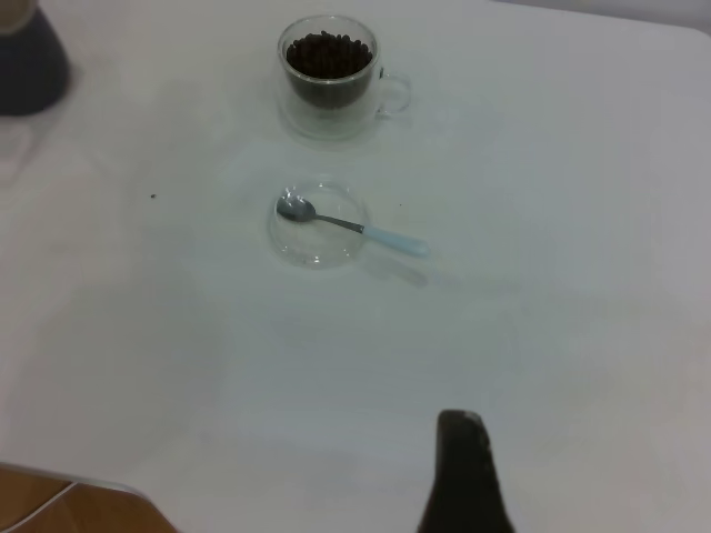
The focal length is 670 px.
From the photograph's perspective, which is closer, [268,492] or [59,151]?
[268,492]

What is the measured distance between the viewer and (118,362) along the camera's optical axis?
503 millimetres

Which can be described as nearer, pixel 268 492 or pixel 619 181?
pixel 268 492

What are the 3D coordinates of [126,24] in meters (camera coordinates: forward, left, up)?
(0.706, 0.232, 0.257)

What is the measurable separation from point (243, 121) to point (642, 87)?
1.275 ft

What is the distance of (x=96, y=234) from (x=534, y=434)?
0.380 m

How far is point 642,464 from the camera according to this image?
1.536ft

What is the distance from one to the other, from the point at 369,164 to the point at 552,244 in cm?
17.4

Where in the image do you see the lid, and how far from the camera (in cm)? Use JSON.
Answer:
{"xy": [322, 250], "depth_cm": 55.9}

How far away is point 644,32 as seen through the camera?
71.0cm

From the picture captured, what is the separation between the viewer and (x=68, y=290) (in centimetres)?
53.5

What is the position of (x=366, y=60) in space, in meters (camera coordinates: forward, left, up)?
(0.587, -0.014, 0.184)

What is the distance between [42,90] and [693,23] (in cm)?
66.8

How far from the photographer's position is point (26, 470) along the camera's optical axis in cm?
46.4

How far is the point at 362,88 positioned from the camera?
585 mm

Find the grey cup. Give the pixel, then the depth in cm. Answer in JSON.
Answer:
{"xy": [29, 62], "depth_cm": 58.7}

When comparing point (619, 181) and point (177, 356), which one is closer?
point (177, 356)

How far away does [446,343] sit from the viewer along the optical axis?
51.5 cm

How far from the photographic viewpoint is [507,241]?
1.858ft
